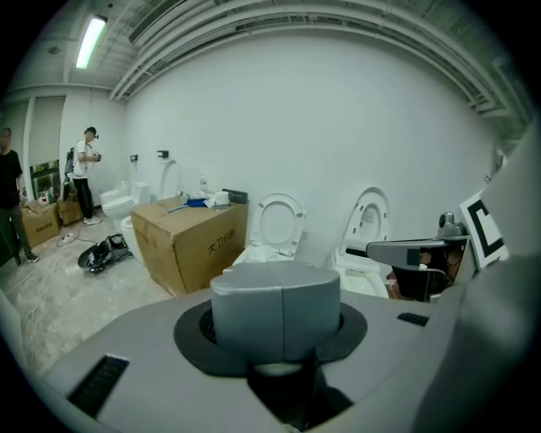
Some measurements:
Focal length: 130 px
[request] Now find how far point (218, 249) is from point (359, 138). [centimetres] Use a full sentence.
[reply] The vector from point (359, 138) to point (218, 249) has a length of 140.6 centimetres.
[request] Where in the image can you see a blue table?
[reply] I don't see the blue table anywhere in the frame.
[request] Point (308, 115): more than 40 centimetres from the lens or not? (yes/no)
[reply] yes
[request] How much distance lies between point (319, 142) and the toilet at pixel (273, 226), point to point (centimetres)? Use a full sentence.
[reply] Measured in 3D, the distance from point (319, 142) to the toilet at pixel (273, 226) is 77.1 centimetres.
